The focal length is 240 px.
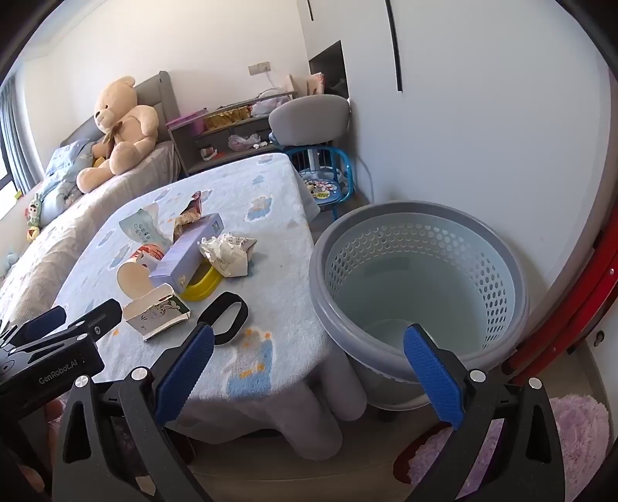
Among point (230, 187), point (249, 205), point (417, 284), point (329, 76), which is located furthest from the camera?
point (329, 76)

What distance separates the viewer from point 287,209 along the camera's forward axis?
1.334ft

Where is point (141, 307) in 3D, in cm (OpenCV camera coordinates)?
(-19.4, 5.7, 22.0)

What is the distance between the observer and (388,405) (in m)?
0.34

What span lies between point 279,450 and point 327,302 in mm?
528

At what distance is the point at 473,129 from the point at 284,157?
0.50 metres

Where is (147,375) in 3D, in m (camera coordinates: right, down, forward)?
(-0.057, 0.041, 0.062)

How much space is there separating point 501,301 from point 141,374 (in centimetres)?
34.1

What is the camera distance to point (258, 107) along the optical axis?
144.6cm

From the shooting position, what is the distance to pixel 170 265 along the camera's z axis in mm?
255

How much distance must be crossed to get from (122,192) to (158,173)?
0.40 m

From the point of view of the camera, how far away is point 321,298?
21.8cm

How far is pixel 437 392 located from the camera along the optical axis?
7.0 centimetres

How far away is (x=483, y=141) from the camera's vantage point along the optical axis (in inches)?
11.09

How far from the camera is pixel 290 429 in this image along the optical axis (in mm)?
244

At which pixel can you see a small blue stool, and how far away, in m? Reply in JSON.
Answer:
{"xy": [328, 182], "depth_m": 1.078}

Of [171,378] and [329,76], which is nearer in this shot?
[171,378]

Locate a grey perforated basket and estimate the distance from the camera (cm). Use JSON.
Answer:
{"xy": [421, 278], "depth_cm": 38.7}
